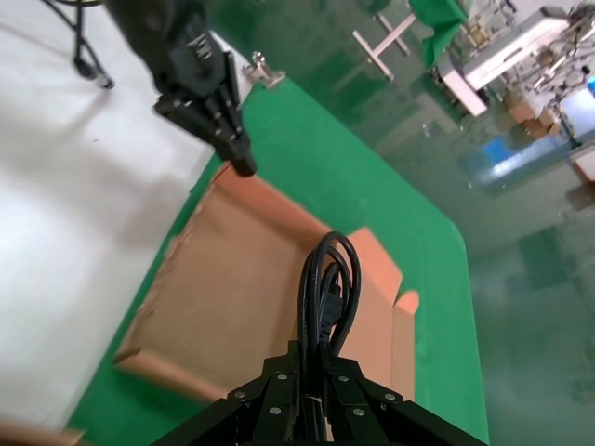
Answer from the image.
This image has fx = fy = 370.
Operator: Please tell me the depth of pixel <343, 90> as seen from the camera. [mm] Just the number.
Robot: 2659
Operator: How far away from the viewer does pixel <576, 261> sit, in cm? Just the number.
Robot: 362.9
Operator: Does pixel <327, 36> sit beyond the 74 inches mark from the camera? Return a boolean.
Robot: True
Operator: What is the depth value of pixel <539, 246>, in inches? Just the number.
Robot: 130.2
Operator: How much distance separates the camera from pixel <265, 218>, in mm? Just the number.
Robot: 499
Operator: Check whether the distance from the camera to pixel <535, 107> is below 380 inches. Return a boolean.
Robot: True
